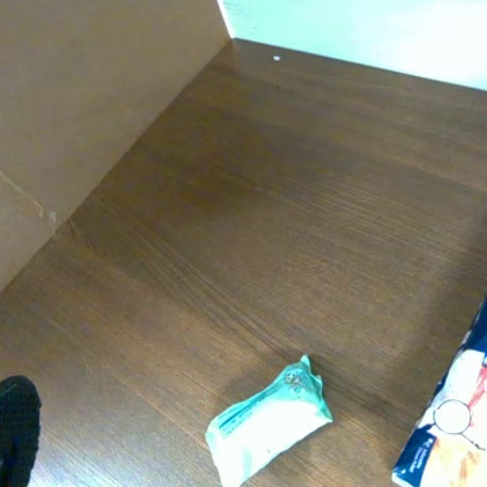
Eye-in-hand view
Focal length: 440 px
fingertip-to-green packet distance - 30 cm
